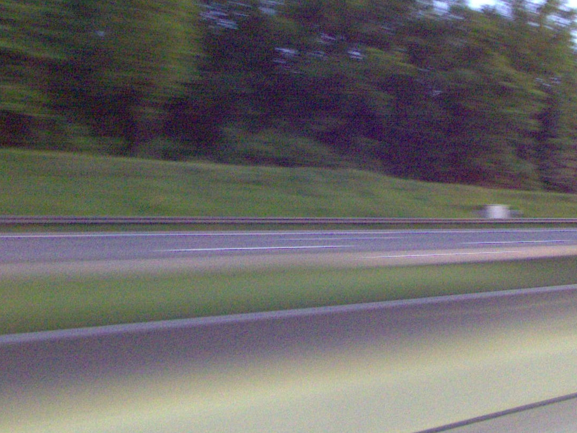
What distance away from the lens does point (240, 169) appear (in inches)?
1409

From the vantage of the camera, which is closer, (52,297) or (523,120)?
(52,297)

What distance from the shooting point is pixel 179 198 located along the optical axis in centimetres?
3015

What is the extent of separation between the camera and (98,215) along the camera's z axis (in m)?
26.2

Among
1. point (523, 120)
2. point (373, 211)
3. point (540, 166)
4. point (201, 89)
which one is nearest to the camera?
point (373, 211)

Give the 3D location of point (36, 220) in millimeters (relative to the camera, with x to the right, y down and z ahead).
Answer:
(-11040, 172, 25421)

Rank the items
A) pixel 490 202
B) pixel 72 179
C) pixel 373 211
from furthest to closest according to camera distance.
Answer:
pixel 490 202 > pixel 373 211 > pixel 72 179

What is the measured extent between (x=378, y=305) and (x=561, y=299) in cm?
178

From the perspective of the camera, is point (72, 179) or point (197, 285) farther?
point (72, 179)

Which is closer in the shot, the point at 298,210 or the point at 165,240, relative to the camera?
the point at 165,240

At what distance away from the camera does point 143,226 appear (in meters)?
26.9

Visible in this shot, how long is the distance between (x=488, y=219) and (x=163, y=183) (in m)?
21.4

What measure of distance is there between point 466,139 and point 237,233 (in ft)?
91.0

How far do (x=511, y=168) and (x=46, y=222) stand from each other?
136ft

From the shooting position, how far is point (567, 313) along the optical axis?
4.16m

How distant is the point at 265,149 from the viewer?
136 feet

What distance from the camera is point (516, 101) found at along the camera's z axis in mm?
44536

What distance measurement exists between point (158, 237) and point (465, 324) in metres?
19.8

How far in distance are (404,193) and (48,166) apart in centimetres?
2269

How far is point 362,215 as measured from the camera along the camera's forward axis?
32180 millimetres

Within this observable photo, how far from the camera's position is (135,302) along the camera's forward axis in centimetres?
332

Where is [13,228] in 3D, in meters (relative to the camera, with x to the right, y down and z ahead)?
(-11.86, 0.48, 25.14)

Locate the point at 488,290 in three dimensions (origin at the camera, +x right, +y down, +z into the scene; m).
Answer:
(1.64, 0.59, 4.11)
